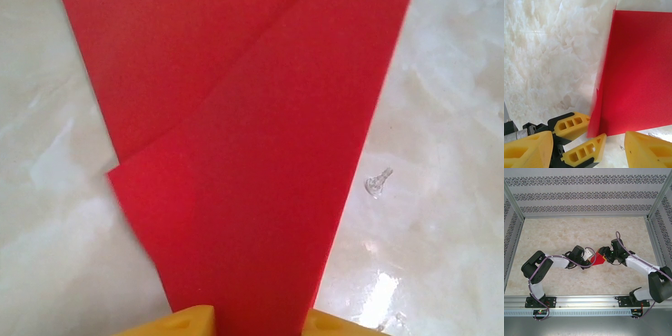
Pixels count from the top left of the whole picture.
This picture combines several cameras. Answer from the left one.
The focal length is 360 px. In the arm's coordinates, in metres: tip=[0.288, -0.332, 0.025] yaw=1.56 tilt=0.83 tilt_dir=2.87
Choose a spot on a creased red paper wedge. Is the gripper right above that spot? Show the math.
Creased red paper wedge: at (257, 153)
Where the gripper would land: (253, 324)
Error right in the image ≈ -0.001 m
Error up in the image ≈ 0.046 m
Image right, in the arm's axes = (cos(yaw), sin(yaw)) = (cos(1.56), sin(1.56)) = (0.011, 1.000)
Image up, in the arm's axes = (-sin(yaw), cos(yaw)) = (-1.000, 0.011)
Move = error right × image right + error up × image up = -0.001 × (0.011, 1.000) + 0.046 × (-1.000, 0.011) = (-0.046, 0.000) m
New position = tip + move = (0.288, -0.332) + (-0.046, 0.000) = (0.242, -0.332) m
Distance to move = √((-0.046)² + 0.000²) = 0.046 m
Lined up (within 0.02 m)? 0.046 ≥ 0.02, so no
